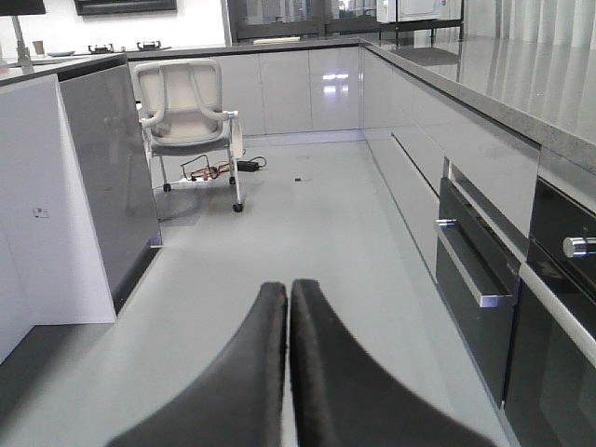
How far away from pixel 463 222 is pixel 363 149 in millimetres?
2447

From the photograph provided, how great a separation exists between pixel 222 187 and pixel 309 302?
301.7 cm

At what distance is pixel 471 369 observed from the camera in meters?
1.380

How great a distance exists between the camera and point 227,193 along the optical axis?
298.0cm

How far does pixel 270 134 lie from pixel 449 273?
2685mm

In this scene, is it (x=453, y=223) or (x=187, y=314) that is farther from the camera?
(x=187, y=314)

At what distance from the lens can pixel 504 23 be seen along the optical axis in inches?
96.56

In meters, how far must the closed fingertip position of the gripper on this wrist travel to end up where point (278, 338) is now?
0.031

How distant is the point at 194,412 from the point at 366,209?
2.527 meters

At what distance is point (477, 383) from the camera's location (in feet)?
4.363

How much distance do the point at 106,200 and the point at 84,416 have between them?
0.751 meters

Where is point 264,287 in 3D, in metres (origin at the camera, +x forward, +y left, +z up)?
(0.111, 0.005, -0.020)

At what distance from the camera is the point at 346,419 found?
0.206 ft

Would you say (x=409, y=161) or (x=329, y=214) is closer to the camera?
(x=409, y=161)

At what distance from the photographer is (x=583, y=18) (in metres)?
1.746

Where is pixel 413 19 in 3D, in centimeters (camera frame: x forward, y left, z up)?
(250.4, -68.9, 100.4)

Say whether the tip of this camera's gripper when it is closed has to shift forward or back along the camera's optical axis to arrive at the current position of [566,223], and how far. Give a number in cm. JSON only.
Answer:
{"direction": "forward", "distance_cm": 62.1}

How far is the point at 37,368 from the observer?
5.032ft

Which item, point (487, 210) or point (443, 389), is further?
point (443, 389)

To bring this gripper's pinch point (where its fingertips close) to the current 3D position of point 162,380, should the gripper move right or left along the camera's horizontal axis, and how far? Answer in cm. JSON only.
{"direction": "left", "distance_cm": 38.3}

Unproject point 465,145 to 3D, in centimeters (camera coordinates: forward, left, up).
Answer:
(121.3, -46.9, 15.5)

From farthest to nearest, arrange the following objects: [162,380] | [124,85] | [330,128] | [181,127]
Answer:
[330,128] → [181,127] → [124,85] → [162,380]

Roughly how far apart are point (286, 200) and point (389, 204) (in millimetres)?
610

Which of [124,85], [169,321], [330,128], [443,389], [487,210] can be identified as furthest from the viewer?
[330,128]

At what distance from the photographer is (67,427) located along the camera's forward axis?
1290 millimetres

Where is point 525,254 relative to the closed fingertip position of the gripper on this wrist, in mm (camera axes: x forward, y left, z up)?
(772, -460, -66)

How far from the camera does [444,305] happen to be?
1682mm
